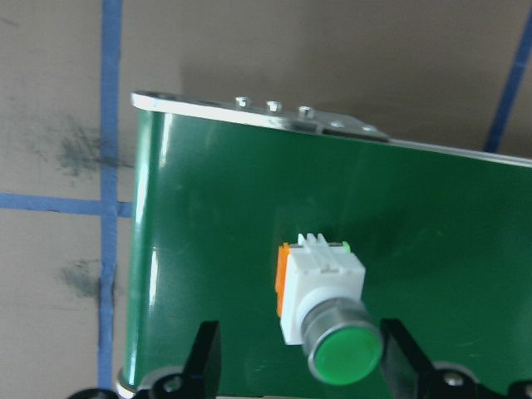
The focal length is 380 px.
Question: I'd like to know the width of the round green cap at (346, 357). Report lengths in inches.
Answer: roughly 1.1 inches

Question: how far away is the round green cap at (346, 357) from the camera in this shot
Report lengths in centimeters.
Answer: roughly 14.8 centimeters

